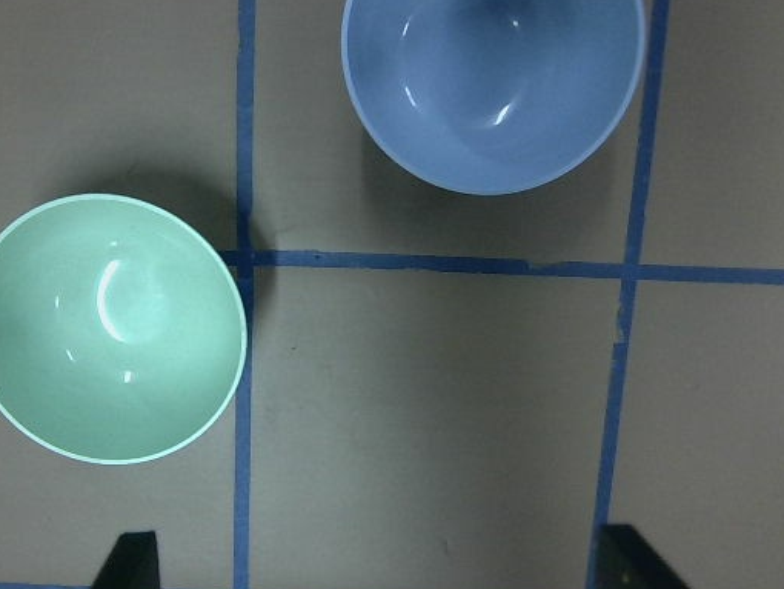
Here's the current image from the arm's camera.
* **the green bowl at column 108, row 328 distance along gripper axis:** 28.7cm
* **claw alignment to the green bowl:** Left by 14.5cm / up by 0.0cm
